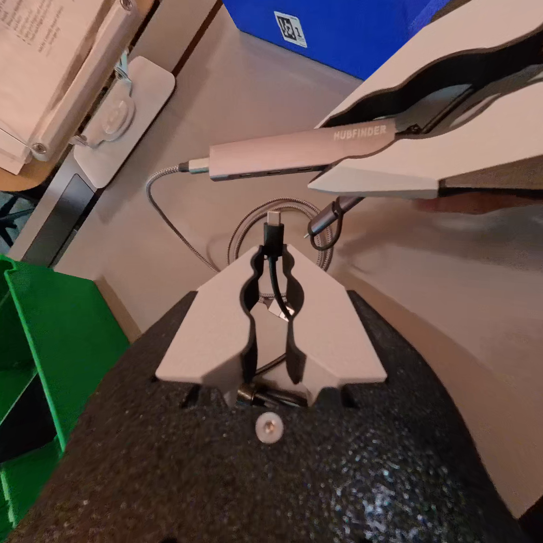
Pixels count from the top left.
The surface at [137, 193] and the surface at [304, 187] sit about 266 mm from each other.
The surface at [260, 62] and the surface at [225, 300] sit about 356 mm from each other.
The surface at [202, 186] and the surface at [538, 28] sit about 290 mm from each other.
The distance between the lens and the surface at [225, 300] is 91 mm.
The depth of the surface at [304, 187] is 242 mm.
